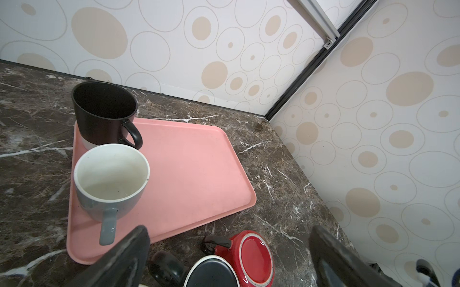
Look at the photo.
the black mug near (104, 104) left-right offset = Left 23.2 centimetres
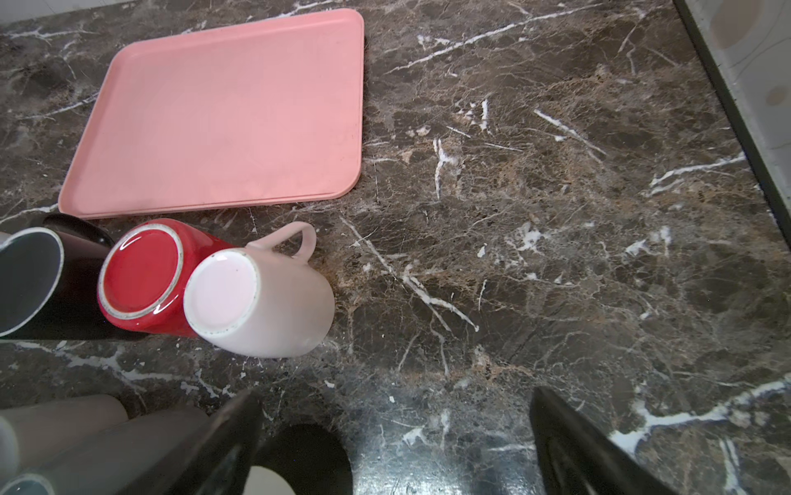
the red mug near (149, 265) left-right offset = Left 18.9 centimetres
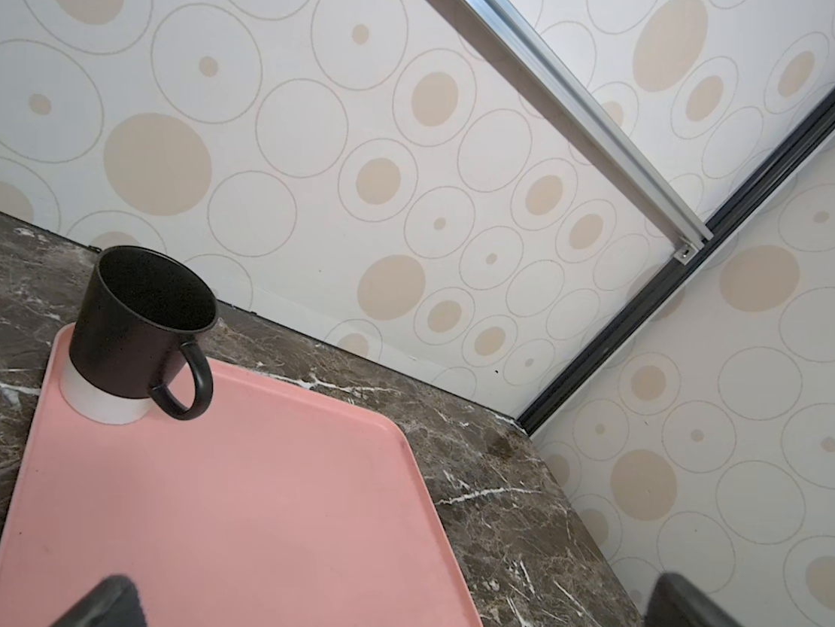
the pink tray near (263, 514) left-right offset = Left 10.3 centimetres
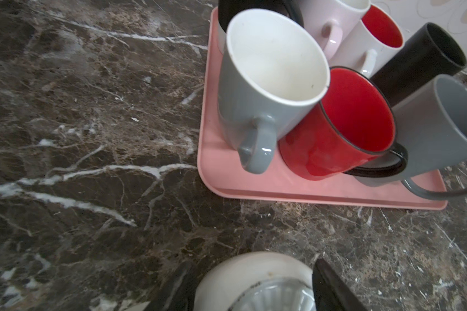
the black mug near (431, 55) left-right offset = Right 24.7 centimetres
